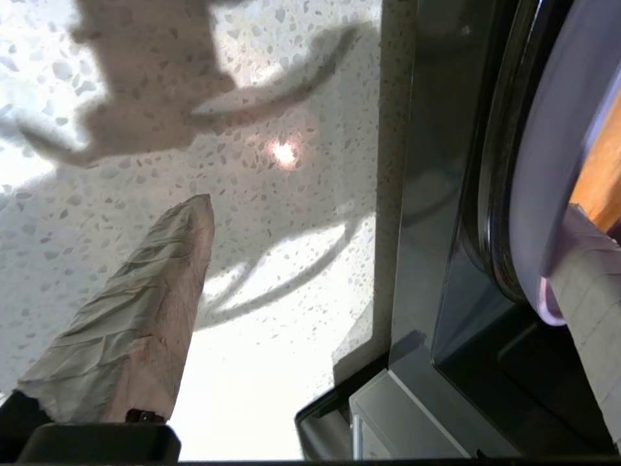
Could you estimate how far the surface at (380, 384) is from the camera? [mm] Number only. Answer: 255
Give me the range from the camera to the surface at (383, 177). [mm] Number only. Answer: 199
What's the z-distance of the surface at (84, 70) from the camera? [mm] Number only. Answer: 113
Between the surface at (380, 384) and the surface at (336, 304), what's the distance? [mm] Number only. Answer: 63
